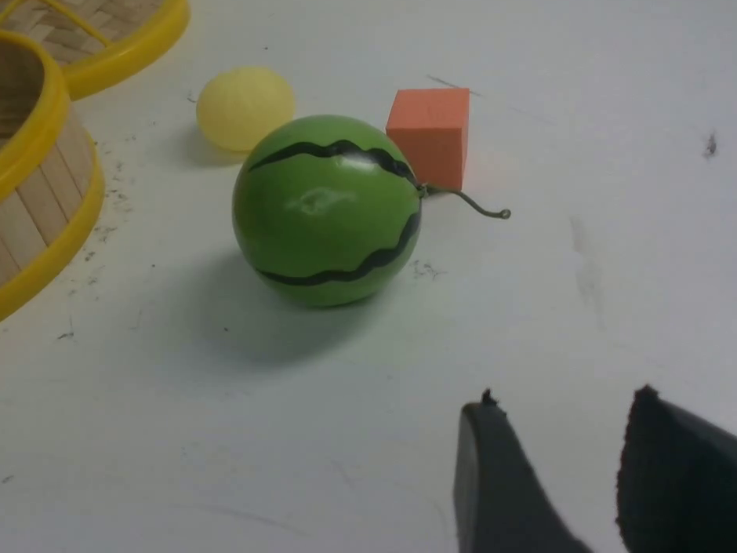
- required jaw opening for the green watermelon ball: 73 millimetres
